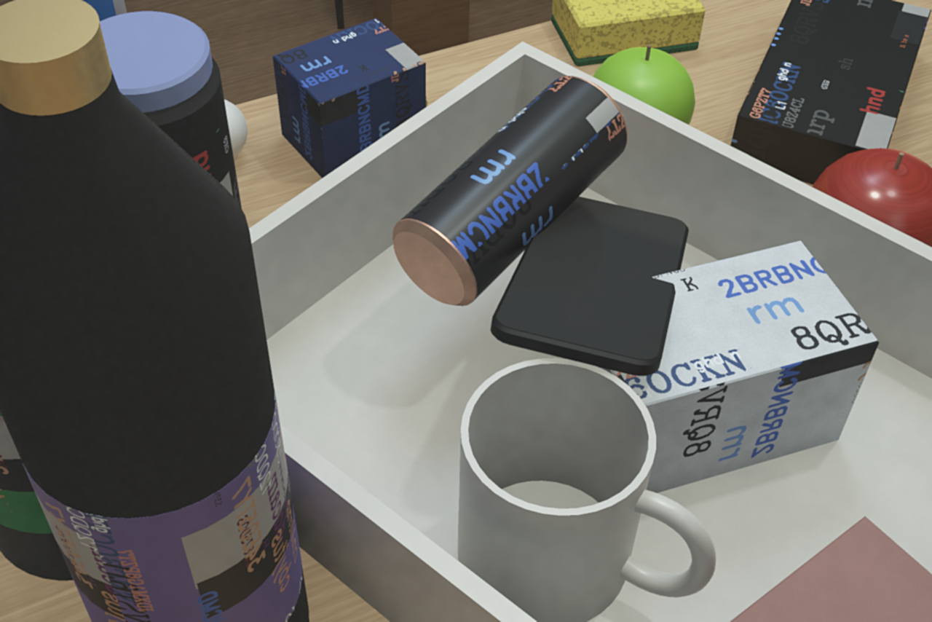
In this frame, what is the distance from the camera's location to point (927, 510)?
0.571 m

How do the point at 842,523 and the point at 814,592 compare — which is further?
the point at 842,523

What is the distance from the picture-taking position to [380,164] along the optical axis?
637 mm

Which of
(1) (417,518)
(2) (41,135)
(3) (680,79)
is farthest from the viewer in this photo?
(3) (680,79)

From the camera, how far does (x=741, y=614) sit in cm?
45.2

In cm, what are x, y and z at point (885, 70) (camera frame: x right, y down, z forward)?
(26.7, -15.4, 75.7)

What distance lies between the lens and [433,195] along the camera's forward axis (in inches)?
22.57

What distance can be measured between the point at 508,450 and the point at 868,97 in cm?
35.7

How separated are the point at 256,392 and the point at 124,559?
0.251ft

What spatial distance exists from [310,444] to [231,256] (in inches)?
10.14

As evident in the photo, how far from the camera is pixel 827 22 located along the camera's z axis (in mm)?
792

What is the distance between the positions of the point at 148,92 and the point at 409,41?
173.5cm

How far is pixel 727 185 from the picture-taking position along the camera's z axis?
0.648 meters

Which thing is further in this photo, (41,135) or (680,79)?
(680,79)

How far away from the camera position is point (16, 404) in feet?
1.148

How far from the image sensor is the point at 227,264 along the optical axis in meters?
0.345

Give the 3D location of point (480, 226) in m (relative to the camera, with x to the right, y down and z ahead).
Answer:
(0.007, -0.040, 0.561)
